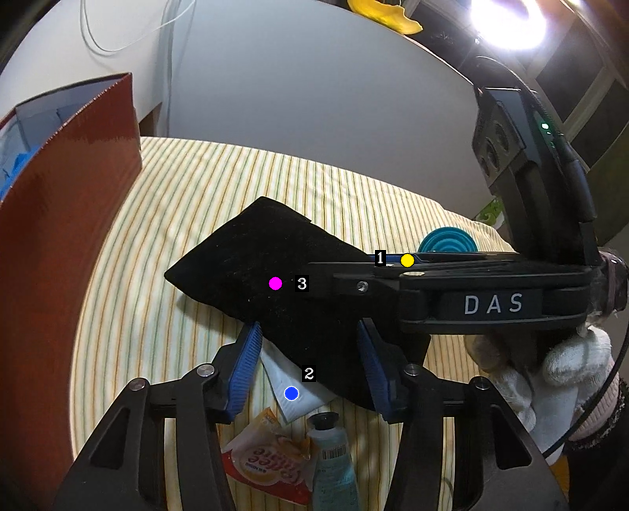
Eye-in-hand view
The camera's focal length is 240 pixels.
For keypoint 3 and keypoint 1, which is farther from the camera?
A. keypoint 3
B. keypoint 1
B
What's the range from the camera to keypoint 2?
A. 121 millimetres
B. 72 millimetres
A
